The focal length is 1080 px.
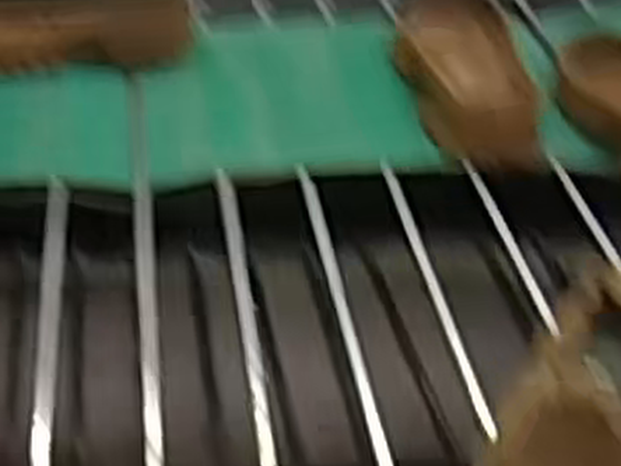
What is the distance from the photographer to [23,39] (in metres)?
1.082

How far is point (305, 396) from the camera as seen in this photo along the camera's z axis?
1127 mm

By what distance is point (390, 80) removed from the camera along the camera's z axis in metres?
1.040

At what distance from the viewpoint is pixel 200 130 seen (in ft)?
3.310

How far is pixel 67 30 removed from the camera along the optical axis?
1.099m

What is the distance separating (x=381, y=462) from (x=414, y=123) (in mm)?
381

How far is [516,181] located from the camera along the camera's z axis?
3.113ft

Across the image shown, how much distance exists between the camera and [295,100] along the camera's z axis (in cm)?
103.0

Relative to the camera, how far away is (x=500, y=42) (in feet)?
3.642

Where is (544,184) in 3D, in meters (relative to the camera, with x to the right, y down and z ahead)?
(0.185, -0.042, 0.946)

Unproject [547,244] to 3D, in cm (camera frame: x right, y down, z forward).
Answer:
(17.7, 0.6, 89.9)

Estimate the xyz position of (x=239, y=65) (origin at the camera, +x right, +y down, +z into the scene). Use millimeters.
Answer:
(-70, -166, 1073)

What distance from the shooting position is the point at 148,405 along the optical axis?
713 mm
